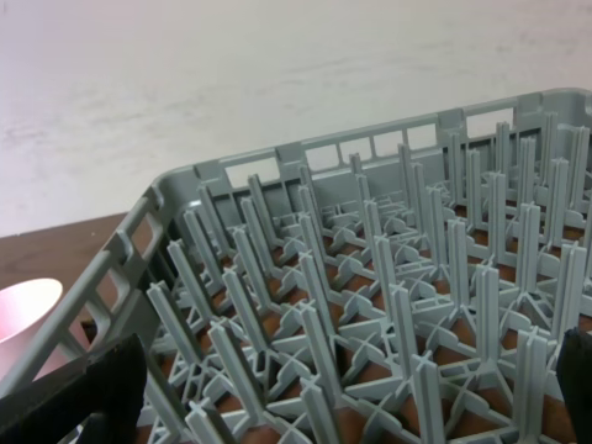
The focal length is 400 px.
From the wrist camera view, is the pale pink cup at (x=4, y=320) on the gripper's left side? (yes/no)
yes
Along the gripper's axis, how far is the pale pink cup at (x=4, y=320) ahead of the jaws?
0.176 m more.
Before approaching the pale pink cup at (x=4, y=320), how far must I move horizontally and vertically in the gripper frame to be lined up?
Go 0.276 m left and 0.129 m down.
